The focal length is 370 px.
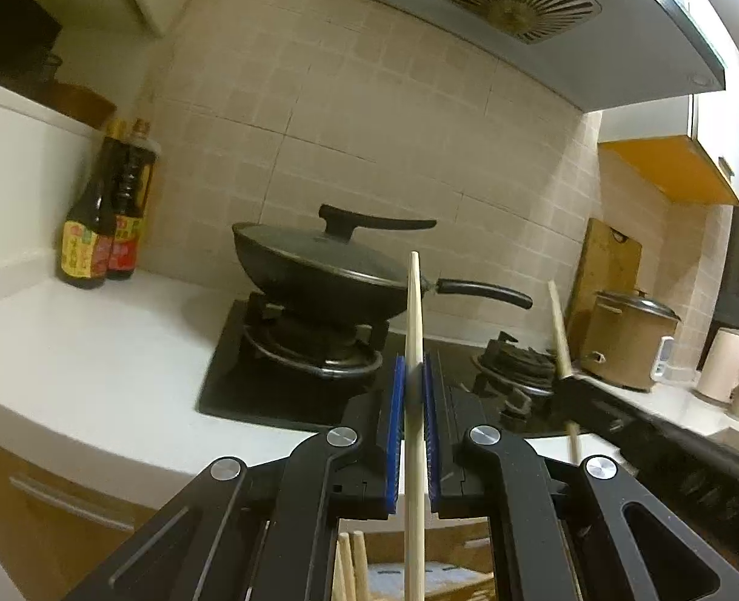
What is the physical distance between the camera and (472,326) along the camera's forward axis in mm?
972

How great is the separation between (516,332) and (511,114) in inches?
24.35

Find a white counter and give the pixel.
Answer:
(83, 356)

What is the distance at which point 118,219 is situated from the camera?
536 mm

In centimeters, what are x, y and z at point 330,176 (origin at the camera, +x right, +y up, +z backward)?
(-9.0, 27.1, -78.8)

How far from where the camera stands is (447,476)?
7.1 cm

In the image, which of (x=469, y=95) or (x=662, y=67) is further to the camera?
(x=469, y=95)

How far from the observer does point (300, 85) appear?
2.354 feet

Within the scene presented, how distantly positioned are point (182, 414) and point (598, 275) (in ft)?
3.817

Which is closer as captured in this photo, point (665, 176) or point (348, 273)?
point (348, 273)

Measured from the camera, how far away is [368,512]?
0.228ft

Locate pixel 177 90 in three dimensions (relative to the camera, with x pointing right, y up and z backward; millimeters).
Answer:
(-438, 442, -646)

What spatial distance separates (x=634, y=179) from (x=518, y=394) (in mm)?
1059

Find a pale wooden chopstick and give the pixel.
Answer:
(414, 308)

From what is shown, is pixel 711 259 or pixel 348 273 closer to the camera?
pixel 348 273

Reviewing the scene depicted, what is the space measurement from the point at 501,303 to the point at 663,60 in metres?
0.771

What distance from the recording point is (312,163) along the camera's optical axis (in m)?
0.771

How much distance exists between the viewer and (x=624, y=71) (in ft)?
2.036

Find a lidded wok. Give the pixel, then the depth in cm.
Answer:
[319,277], 43.7 cm

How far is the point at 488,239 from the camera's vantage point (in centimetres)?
92.5

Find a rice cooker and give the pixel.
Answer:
(628, 344)
